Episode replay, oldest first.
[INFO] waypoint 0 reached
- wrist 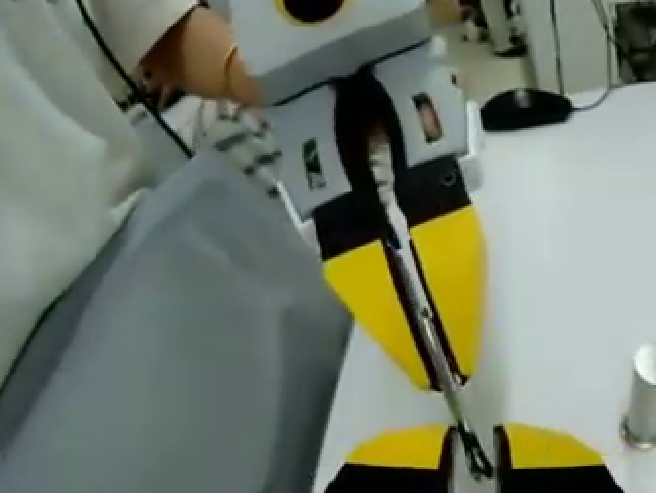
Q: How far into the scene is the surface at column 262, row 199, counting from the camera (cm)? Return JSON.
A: {"answer_cm": 31.6}
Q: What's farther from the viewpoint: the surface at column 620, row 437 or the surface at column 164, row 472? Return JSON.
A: {"answer": "surface at column 164, row 472"}
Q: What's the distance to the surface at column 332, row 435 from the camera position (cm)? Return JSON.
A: {"answer_cm": 23.3}
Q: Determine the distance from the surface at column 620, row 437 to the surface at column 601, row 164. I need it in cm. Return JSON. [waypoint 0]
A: {"answer_cm": 25.6}
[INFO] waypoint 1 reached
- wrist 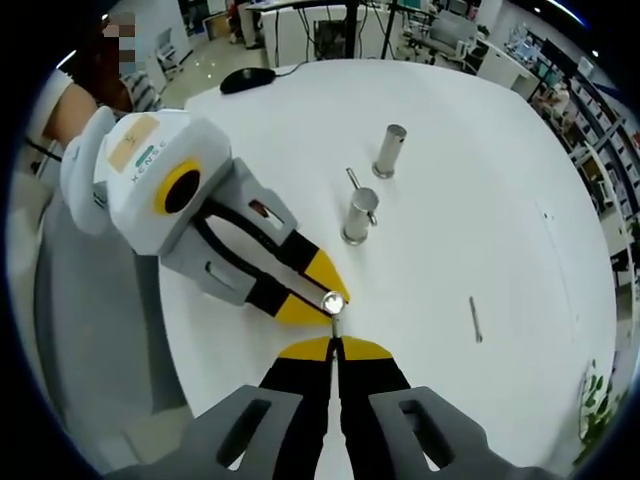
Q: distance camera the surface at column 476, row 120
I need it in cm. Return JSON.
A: {"answer_cm": 29.6}
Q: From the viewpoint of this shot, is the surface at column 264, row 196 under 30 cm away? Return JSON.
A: {"answer": true}
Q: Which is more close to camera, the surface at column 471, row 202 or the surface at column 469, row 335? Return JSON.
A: {"answer": "surface at column 469, row 335"}
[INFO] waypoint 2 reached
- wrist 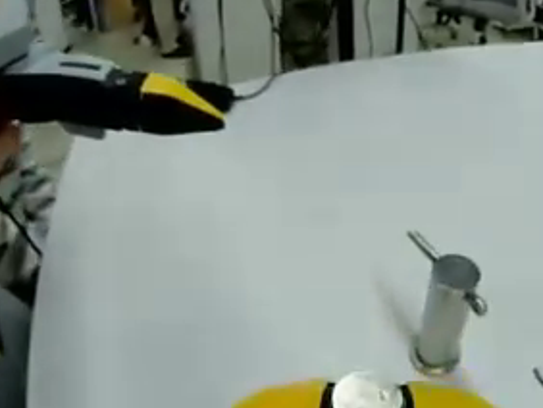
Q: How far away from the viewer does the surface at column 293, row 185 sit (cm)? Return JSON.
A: {"answer_cm": 31.2}
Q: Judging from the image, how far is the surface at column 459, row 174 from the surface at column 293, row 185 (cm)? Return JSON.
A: {"answer_cm": 13.1}
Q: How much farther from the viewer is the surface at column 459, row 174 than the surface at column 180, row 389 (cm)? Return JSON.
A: {"answer_cm": 10.9}
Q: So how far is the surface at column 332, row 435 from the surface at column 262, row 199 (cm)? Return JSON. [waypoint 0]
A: {"answer_cm": 17.5}
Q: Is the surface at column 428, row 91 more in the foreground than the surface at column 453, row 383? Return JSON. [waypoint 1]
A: {"answer": false}
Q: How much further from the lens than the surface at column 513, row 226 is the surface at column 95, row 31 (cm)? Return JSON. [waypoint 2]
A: {"answer_cm": 480.5}
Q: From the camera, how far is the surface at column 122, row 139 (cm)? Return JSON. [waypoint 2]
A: {"answer_cm": 42.3}
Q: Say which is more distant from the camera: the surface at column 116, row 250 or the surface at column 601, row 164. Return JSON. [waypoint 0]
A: {"answer": "surface at column 601, row 164"}
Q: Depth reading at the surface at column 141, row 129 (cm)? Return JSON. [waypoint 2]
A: {"answer_cm": 21.1}
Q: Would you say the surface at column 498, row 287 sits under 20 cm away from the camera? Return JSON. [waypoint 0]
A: {"answer": false}
